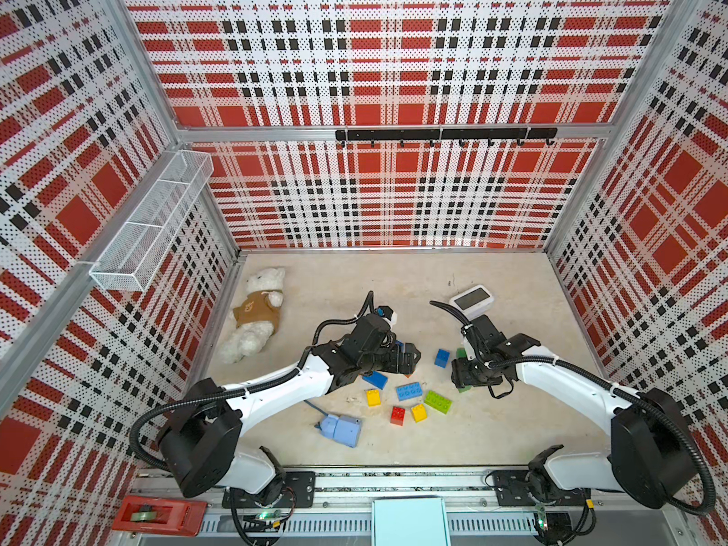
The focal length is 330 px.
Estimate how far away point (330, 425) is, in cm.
79.1
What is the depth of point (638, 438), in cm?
41.5
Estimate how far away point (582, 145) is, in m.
0.963
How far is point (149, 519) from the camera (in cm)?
66.4
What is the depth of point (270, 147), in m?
0.962
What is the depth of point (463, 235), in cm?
126.2
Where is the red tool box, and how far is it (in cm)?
(134, 513), 66.4 cm
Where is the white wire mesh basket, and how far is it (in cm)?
(128, 263), 69.4 cm
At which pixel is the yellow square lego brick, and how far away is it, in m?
(373, 396), 0.867 m
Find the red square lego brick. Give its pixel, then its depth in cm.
(398, 415), 82.1 cm
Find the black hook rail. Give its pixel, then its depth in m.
(519, 135), 0.903 m
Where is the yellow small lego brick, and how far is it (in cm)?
(418, 412), 84.8 cm
